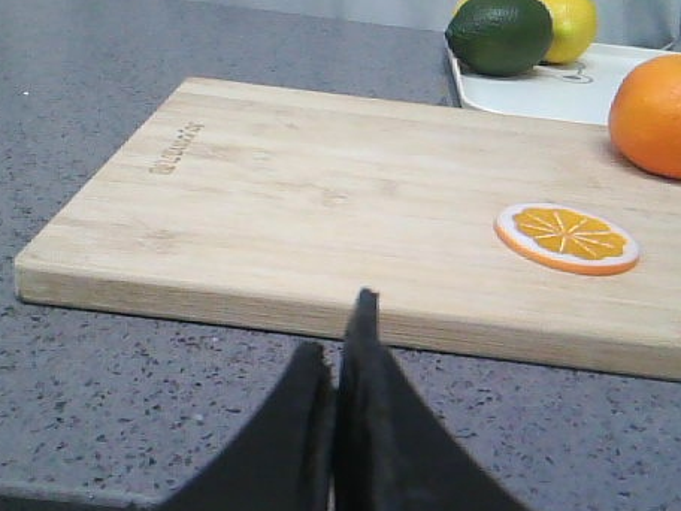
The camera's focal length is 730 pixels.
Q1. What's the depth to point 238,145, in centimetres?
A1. 36.7 centimetres

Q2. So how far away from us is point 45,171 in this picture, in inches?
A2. 14.1 inches

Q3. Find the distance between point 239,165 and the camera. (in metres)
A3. 0.346 metres

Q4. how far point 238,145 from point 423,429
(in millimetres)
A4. 293 millimetres

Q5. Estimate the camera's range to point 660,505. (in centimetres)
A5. 20.5 centimetres

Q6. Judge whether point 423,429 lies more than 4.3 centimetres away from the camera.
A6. yep

